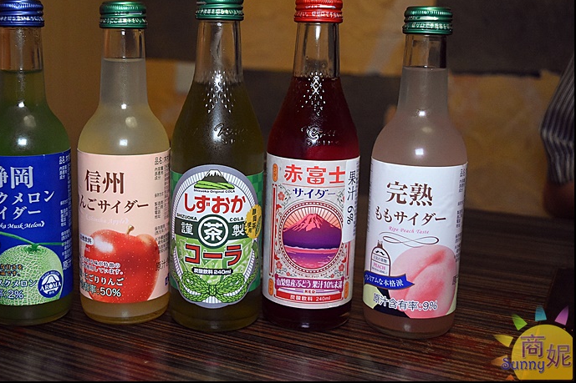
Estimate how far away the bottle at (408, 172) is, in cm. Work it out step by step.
Edge pixels: (429, 5), (408, 338)
True span ≈ 20.1 cm
Span in pixels = sqrt((429 - 408)^2 + (338 - 5)^2) = 334 px
Focal length ≈ 780 px
Depth = focal length * true span / span in pixels = 780 * 20.1 / 334 = 46.9 cm
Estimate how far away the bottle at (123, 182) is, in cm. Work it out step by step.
Edge pixels: (125, 0), (123, 324)
True span ≈ 20.1 cm
Span in pixels = sqrt((125 - 123)^2 + (324 - 0)^2) = 324 px
Depth = focal length * true span / span in pixels = 780 * 20.1 / 324 = 48.4 cm
